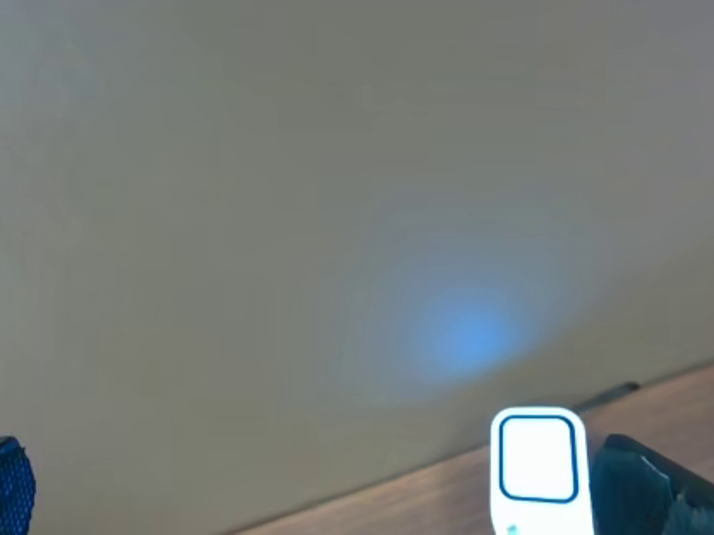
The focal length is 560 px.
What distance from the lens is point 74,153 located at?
1.342ft

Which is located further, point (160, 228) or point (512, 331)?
point (512, 331)

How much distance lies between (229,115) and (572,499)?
45.5 cm

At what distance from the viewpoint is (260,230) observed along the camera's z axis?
469 millimetres

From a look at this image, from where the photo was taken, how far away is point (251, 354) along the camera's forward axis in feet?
1.774

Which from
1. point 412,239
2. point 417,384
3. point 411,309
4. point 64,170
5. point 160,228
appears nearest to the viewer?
point 64,170

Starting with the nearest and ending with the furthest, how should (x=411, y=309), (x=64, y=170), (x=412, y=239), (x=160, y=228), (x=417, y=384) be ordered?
(x=64, y=170), (x=160, y=228), (x=412, y=239), (x=411, y=309), (x=417, y=384)

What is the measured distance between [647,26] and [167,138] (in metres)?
0.369

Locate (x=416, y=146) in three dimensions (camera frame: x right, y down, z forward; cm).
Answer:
(4.6, -9.7, 45.0)

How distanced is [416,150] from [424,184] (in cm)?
3.2

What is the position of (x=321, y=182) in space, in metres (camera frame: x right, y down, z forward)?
(-0.029, -0.069, 0.454)

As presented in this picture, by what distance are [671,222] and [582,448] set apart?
229mm

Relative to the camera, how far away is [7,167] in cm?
40.7

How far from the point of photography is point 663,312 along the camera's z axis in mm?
597

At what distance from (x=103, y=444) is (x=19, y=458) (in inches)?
22.01

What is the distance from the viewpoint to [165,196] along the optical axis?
44.0 cm

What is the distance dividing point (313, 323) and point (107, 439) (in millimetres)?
263

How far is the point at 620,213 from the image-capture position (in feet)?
1.695

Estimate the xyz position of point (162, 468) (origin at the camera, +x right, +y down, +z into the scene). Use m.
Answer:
(-0.221, 0.228, 0.613)

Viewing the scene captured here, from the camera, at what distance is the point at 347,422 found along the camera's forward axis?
617 millimetres

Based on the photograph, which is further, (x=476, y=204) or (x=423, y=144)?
(x=476, y=204)

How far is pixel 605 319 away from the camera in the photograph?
1.933 ft

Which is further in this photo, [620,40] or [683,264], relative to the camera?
[683,264]
